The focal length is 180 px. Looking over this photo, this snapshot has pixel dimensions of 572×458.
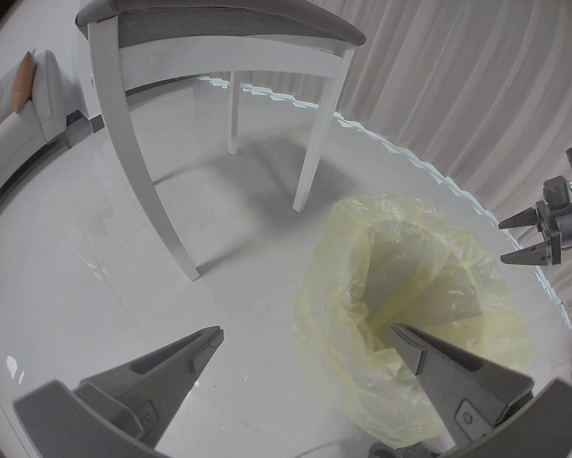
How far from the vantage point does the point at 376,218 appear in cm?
20.4

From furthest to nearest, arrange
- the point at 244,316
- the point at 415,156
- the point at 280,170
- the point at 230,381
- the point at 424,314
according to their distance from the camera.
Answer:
the point at 415,156
the point at 280,170
the point at 244,316
the point at 230,381
the point at 424,314

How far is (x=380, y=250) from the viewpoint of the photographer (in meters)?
0.230

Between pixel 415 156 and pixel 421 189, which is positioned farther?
pixel 415 156

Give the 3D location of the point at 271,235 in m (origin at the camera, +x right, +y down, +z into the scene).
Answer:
(-0.037, 0.016, 0.471)

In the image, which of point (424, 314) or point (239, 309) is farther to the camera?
point (239, 309)

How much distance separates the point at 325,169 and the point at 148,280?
0.689 metres

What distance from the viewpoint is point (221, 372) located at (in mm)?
265

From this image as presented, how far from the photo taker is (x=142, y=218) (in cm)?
43.9

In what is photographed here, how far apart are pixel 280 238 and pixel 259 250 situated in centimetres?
6.3

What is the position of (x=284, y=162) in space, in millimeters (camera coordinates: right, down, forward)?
(-6, -260, 691)

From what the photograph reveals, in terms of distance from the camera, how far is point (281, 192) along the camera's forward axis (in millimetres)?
576

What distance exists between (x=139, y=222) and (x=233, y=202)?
274 mm

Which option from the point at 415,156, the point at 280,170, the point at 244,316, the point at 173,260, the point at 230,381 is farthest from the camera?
the point at 415,156

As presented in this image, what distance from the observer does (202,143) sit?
0.707 metres

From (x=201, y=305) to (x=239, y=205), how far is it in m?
0.286

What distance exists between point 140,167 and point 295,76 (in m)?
1.509

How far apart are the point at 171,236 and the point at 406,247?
36.0 cm

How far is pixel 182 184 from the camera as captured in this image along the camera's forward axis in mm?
539

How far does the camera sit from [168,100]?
3.544ft

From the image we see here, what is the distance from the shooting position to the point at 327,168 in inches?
28.16

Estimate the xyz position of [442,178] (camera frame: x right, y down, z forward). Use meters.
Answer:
(1.047, -0.357, 0.953)

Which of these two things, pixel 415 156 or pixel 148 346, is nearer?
pixel 148 346
